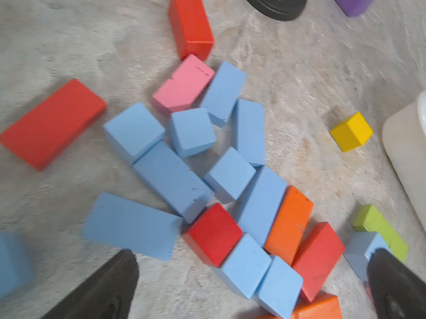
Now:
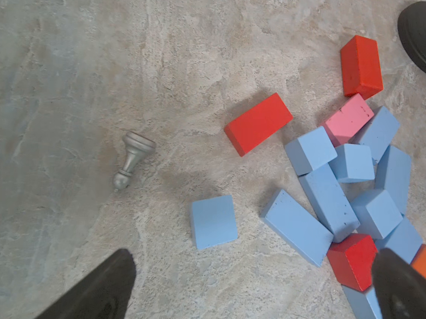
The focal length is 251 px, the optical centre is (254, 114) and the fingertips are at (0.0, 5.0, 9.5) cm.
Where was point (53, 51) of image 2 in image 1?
out of view
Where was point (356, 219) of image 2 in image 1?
[208, 190]
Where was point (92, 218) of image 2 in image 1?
out of view
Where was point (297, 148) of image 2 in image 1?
[110, 137]
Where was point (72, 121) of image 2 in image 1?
out of view
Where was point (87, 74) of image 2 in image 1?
out of view
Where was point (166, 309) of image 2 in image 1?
out of view
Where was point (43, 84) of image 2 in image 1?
out of view
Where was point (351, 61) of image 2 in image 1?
[176, 20]
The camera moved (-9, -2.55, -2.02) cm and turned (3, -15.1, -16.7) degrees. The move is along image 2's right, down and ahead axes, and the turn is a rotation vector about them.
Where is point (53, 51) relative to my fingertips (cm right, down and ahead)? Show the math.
Match in image 1: out of view, so can't triangulate
Estimated depth ≈ 20.0 cm
Right of the camera ≈ -16.0 cm
Down from the camera ≈ -4.8 cm
Offset = (right, down, depth) - fingertips = (-16.0, -4.8, 20.0) - (0.0, 5.0, 9.5) = (-16.0, -9.8, 10.5) cm
Between the fingers? no
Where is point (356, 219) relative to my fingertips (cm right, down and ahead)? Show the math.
Match in image 1: (208, 190)
Lens distortion: small
With the camera's turn undone = (208, 190) rotated by (-3, 15.1, 16.7) degrees = (252, 196)
Shift in x = 252 - 356 = -104 px
Pixels from centre = 252 - 254 = -2 px
Depth = (focal length · move right - pixels from centre · move ahead) / shift = (251 · (-9) - (-2) · (-2.02)) / (-104) = (-2259 - 4.04) / (-104) = -2263.04 / (-104) = 21.8 cm
Right of the camera ≈ 8.8 cm
Down from the camera ≈ 8.5 cm
Offset = (right, down, depth) - fingertips = (8.8, 8.5, 21.8) - (0.0, 5.0, 9.5) = (8.8, 3.5, 12.3) cm
Between the fingers? no
